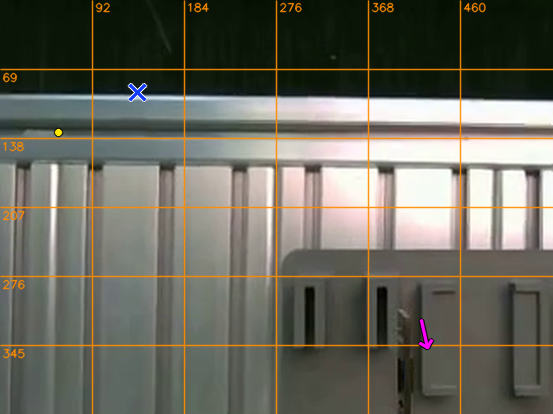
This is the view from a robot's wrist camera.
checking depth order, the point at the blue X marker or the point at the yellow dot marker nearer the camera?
The point at the yellow dot marker
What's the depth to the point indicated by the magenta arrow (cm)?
33.1 centimeters
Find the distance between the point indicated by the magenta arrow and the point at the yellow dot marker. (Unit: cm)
23.2 centimeters
